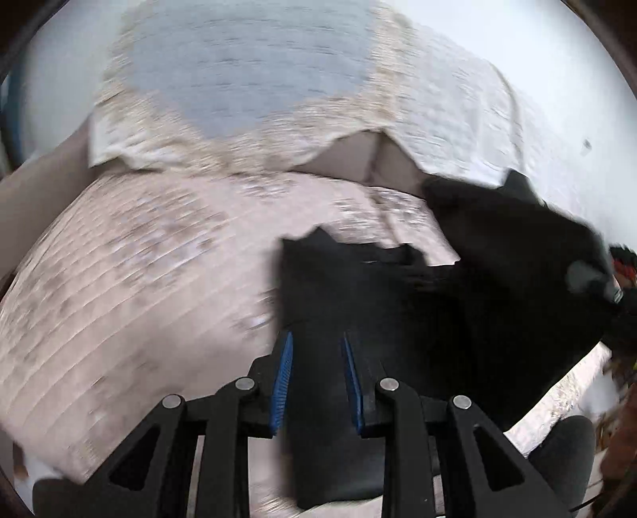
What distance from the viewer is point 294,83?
1.256 feet

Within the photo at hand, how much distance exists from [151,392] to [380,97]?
2.062ft

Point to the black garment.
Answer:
(458, 311)

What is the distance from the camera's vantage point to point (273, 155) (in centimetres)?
45.2

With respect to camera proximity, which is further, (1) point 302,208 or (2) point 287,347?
(1) point 302,208

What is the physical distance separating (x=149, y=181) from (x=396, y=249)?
1.581ft

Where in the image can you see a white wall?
[557, 80]

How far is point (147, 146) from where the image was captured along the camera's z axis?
37.4 centimetres

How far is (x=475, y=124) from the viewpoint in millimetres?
460

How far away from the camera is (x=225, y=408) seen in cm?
6.3

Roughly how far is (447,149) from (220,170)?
1.759 feet

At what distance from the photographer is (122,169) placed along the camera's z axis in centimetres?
38.6

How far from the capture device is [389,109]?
17.62 inches

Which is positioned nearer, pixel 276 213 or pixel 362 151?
pixel 276 213

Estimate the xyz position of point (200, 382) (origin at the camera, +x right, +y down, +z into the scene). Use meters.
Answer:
(-0.094, 0.091, 0.172)

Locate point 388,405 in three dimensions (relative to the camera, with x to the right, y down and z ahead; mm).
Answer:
(24, 44, 70)

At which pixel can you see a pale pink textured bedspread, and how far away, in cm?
(139, 279), 22.7 cm

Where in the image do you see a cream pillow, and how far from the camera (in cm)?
(247, 92), 37.4 cm

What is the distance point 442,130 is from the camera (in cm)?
47.5

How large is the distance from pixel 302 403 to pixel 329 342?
5.8cm
